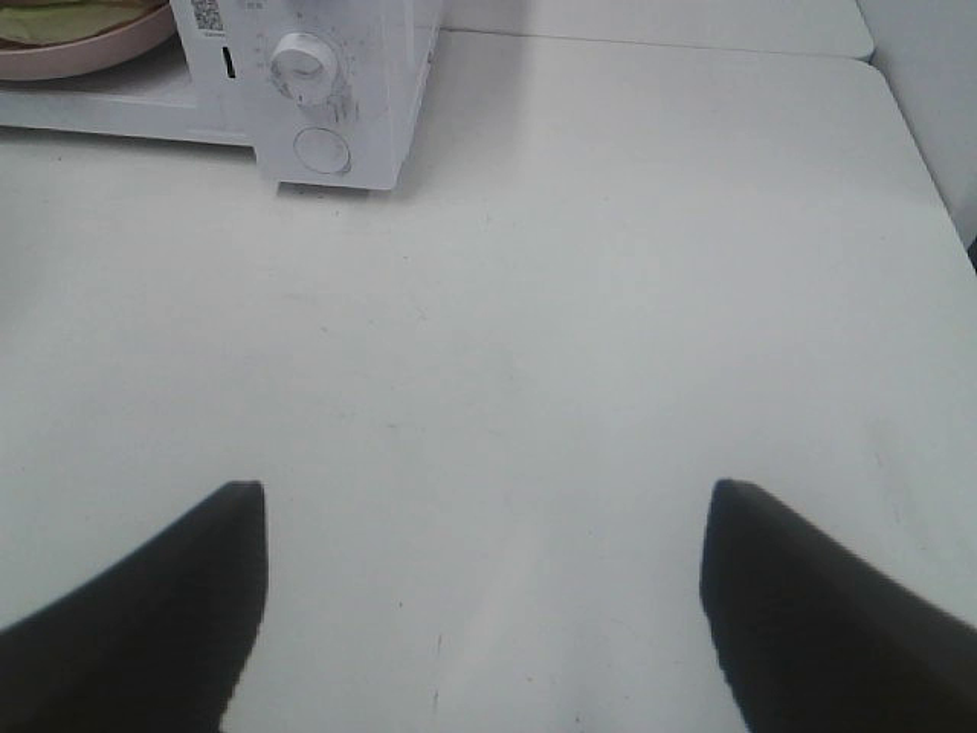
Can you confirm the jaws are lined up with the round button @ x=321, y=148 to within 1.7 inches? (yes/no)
No

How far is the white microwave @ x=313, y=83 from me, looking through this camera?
Around 17.4 inches

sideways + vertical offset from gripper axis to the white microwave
Left 3.7 inches, up 2.0 inches

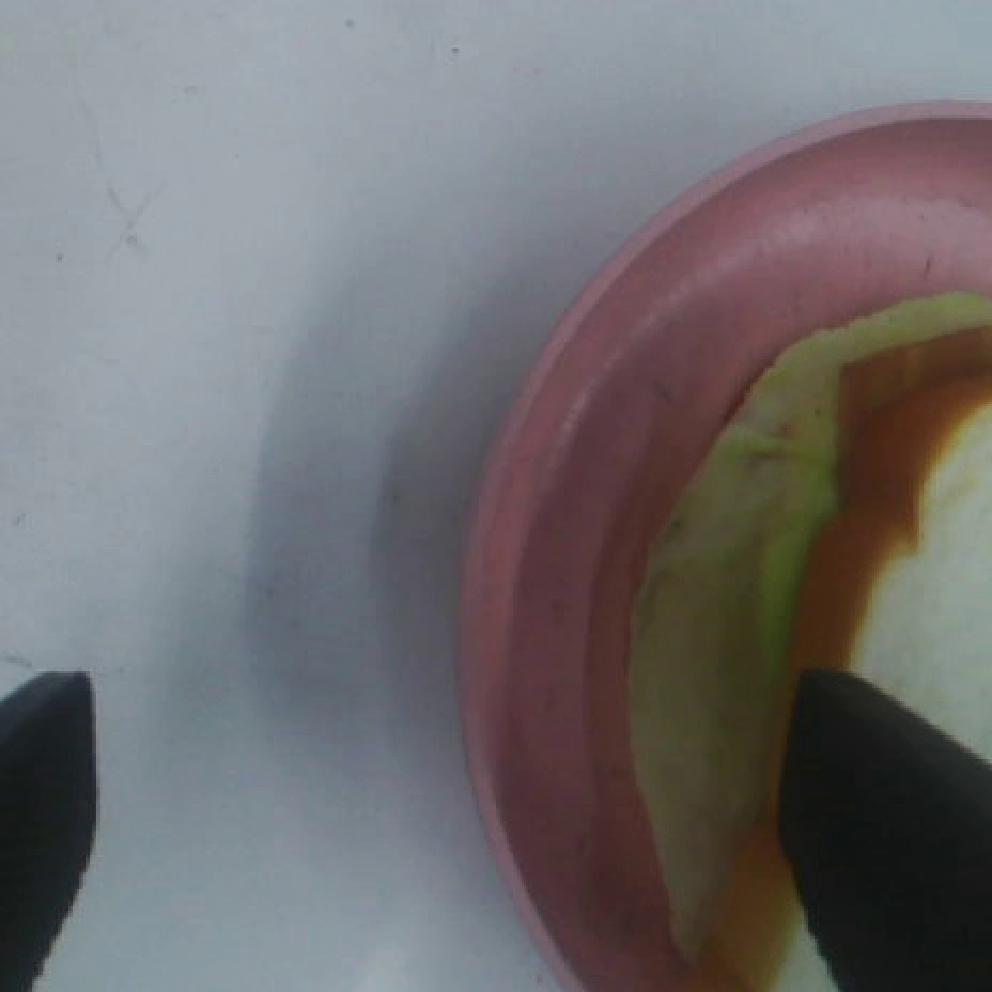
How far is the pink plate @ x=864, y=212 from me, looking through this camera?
Around 8.8 inches

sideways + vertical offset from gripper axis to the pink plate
Right 3.5 inches, up 1.7 inches

